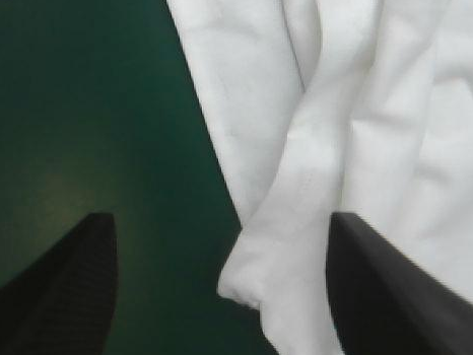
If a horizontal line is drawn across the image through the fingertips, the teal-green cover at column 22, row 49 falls above it.
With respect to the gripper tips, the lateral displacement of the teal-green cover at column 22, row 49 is 9.8cm to the left.
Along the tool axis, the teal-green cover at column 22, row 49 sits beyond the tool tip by 14.5cm.
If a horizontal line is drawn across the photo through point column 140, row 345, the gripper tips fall above it.
